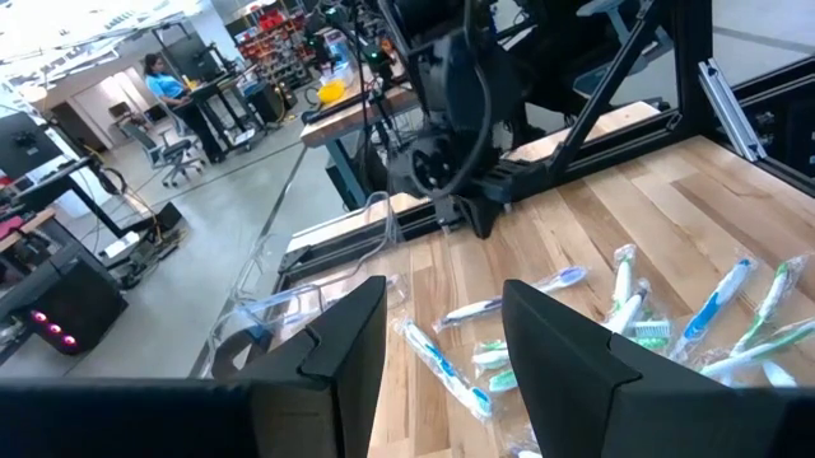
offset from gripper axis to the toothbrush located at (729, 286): right by 308 mm, down by 135 mm
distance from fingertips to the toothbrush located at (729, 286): 431 mm
